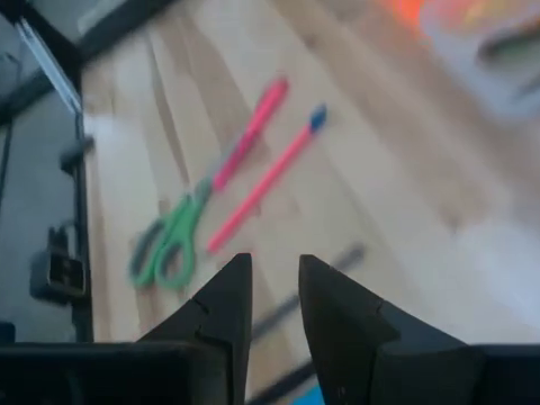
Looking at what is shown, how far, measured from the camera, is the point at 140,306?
33.5 centimetres

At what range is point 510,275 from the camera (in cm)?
23.9

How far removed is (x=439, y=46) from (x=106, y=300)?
0.394 m

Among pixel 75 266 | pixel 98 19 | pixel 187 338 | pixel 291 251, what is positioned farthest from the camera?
pixel 98 19

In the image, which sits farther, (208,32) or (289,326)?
(208,32)

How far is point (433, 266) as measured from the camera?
0.258 metres

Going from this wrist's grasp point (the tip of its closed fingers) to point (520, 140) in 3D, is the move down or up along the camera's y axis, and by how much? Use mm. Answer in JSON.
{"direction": "up", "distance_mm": 64}

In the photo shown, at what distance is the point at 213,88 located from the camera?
445 millimetres

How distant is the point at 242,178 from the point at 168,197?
8.9cm

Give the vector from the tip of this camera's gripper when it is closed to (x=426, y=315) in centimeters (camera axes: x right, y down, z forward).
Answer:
(9.9, 5.4, 13.6)

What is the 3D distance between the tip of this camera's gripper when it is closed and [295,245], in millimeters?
197

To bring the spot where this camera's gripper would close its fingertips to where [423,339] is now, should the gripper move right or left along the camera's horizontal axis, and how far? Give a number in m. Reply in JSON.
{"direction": "right", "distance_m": 0.023}

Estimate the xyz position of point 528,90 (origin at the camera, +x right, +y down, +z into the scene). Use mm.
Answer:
(191, -83, 288)

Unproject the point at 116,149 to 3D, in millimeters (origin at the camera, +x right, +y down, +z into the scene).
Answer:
(-202, -70, 468)

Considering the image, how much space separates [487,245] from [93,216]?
0.392 meters

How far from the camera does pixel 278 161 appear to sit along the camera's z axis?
1.151ft

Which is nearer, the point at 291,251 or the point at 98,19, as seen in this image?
the point at 291,251

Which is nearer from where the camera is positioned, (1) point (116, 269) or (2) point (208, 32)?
(1) point (116, 269)

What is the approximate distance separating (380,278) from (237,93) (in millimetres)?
263

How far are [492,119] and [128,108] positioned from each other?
0.428m

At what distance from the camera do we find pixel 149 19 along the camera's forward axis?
1.978 feet

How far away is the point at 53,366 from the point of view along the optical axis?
34mm

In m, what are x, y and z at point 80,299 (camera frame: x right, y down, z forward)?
(-0.191, 0.098, 0.353)

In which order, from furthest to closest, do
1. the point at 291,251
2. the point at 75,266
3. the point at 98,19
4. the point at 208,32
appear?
1. the point at 98,19
2. the point at 208,32
3. the point at 75,266
4. the point at 291,251

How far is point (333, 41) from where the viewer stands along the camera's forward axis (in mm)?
401

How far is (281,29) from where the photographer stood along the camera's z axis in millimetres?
447

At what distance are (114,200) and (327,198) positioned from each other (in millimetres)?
255
